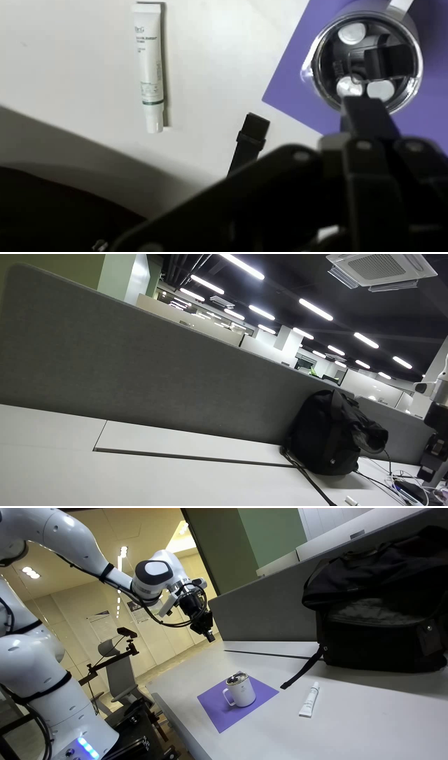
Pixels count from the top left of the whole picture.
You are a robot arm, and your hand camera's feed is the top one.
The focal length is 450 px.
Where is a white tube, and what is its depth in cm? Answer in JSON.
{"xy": [151, 63], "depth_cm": 48.5}
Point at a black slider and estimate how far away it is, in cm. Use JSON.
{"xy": [389, 63], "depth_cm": 34.3}
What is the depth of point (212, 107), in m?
0.500
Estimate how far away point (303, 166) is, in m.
0.116
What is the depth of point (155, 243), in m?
0.088
